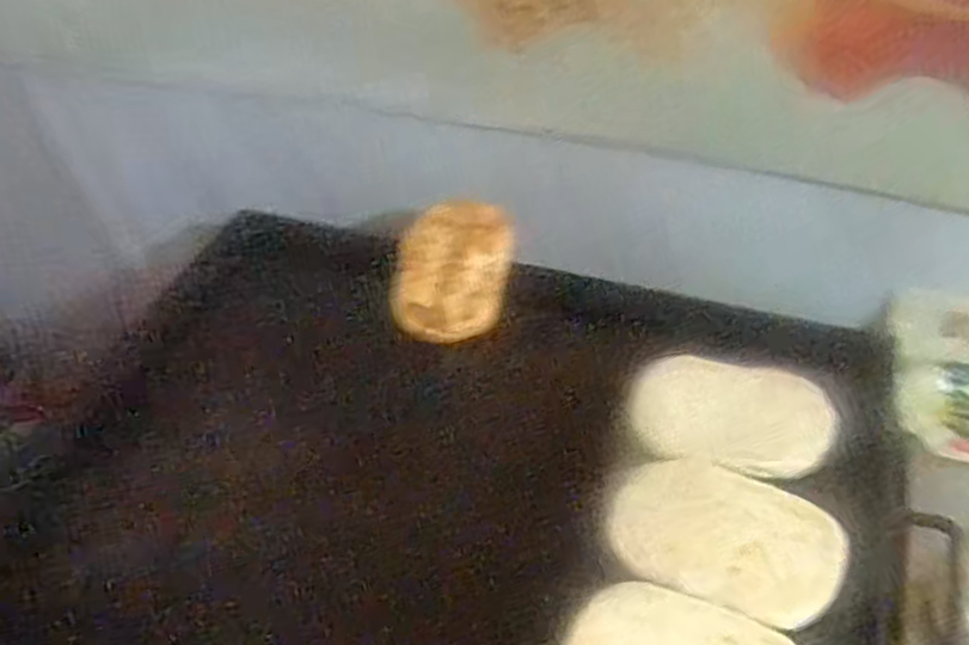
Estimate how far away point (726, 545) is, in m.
0.599
